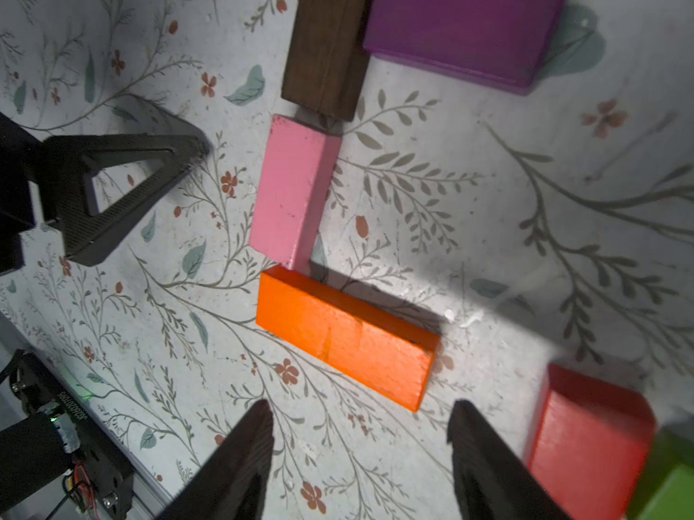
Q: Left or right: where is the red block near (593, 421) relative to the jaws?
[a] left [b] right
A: b
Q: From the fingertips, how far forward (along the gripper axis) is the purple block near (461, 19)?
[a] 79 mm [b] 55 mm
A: b
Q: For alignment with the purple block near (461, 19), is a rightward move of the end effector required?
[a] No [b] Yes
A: b
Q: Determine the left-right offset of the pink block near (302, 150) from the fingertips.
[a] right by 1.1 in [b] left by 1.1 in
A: b
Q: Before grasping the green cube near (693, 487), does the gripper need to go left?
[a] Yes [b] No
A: b
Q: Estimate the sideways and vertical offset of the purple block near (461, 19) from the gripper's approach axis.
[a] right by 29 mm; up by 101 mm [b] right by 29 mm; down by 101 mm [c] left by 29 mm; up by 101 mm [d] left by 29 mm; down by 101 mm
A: a
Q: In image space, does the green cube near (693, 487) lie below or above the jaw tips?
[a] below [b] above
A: a
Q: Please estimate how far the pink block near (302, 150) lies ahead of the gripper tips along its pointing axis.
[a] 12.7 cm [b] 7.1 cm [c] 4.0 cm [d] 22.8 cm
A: b
